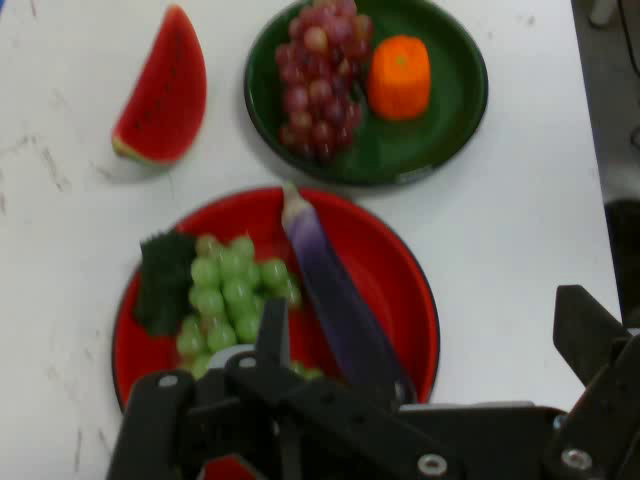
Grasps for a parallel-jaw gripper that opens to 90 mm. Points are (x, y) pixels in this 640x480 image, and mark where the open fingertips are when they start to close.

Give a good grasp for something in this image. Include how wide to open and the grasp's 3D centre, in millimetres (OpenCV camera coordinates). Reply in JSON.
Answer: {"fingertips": [[357, 87], [435, 82]], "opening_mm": 72, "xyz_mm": [70, -142, 558]}

